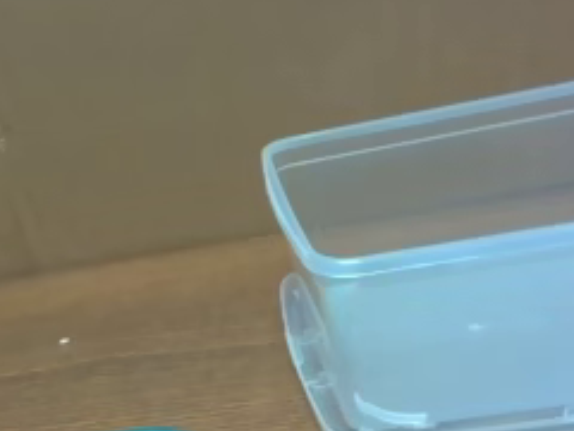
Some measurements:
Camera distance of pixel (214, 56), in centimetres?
58.2

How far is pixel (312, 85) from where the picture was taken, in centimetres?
60.1

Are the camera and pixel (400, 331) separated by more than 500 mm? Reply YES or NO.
NO

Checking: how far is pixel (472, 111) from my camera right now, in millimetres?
503

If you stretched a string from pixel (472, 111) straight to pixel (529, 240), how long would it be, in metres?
0.179

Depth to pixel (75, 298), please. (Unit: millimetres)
579

